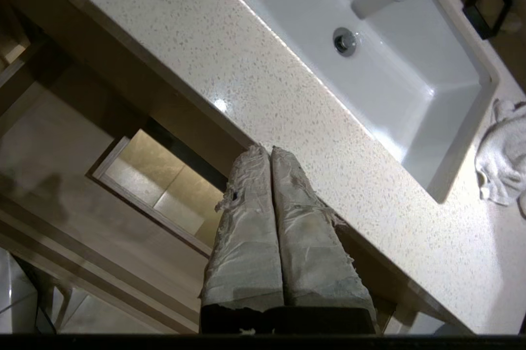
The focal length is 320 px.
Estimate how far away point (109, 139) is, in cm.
78.0
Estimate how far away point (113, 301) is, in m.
0.63
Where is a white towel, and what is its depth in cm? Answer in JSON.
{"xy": [518, 151], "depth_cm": 50.6}
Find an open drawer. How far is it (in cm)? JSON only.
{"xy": [41, 161], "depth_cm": 72.4}
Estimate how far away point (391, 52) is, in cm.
63.5
